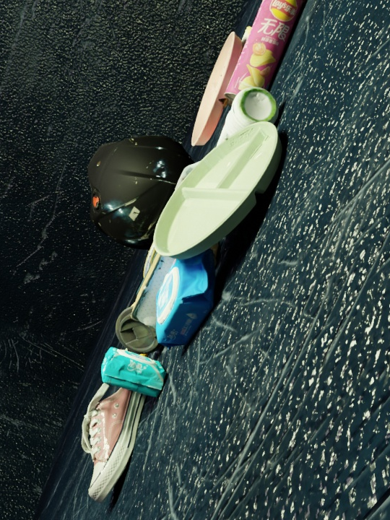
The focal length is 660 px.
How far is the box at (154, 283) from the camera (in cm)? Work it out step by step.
Opposite edges: (217, 244), (141, 322)
Real span ~ 16.7 cm
Span in the image = sqrt((217 - 141)**2 + (322 - 244)**2) = 109 px
Distance from the camera = focal length * real span / span in the image = 660 * 16.7 / 109 = 101.1 cm
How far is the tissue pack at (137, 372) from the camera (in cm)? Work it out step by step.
Opposite edges: (101, 363), (164, 381)
Real span ~ 10.3 cm
Span in the image = sqrt((164 - 101)**2 + (381 - 363)**2) = 66 px
Distance from the camera = focal length * real span / span in the image = 660 * 10.3 / 66 = 103.0 cm
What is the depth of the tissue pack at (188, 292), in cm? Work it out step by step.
Opposite edges: (185, 259), (183, 345)
Real span ~ 12.1 cm
Span in the image = sqrt((185 - 183)**2 + (345 - 259)**2) = 86 px
Distance from the camera = focal length * real span / span in the image = 660 * 12.1 / 86 = 92.9 cm
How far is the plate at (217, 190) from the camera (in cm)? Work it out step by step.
Opposite edges: (155, 249), (278, 134)
Real span ~ 22.7 cm
Span in the image = sqrt((278 - 155)**2 + (249 - 134)**2) = 168 px
Distance from the camera = focal length * real span / span in the image = 660 * 22.7 / 168 = 89.2 cm
